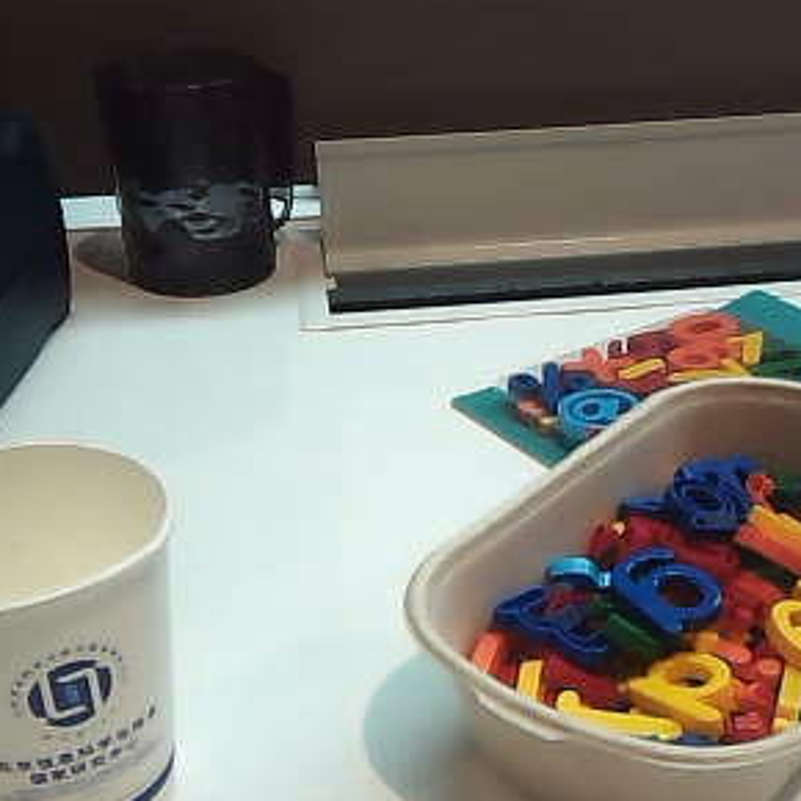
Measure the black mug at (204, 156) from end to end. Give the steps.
Physical size: about 11.7 cm
Endpoints: (187, 51), (227, 291)
Apparent size = sqrt((227 - 187)^2 + (291 - 51)^2) = 243 px
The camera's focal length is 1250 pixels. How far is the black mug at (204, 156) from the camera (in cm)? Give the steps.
Depth = focal length * physical size / apparent size = 1250 * 11.7 / 243 = 60.2 cm
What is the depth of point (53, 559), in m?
0.319
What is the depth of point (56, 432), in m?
0.500
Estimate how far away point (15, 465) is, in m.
0.311
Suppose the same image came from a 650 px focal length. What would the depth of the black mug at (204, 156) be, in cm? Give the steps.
Depth = focal length * physical size / apparent size = 650 * 11.7 / 243 = 31.3 cm
